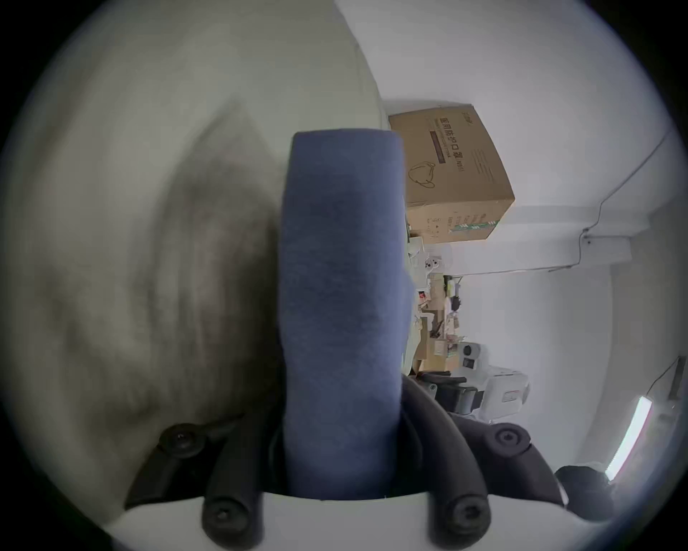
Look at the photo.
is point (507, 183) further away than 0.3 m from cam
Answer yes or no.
Yes.
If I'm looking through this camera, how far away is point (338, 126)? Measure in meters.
0.181 m.
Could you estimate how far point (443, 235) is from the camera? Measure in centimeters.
103.8 cm.
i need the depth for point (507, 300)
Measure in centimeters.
271.2 cm.
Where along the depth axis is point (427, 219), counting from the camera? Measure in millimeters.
854 mm.
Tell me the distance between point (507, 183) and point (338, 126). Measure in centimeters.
82.9 cm.
